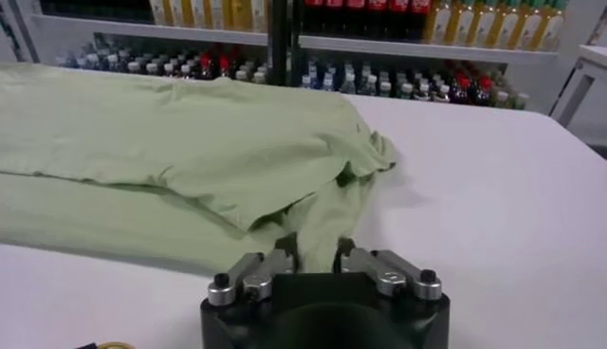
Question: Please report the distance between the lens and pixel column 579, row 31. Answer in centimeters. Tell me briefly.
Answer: In this image, the depth of pixel column 579, row 31 is roughly 95.0 cm.

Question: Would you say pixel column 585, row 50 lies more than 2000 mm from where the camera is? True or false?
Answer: False

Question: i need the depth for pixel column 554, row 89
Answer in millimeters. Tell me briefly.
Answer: Pixel column 554, row 89 sits 1024 mm from the camera.

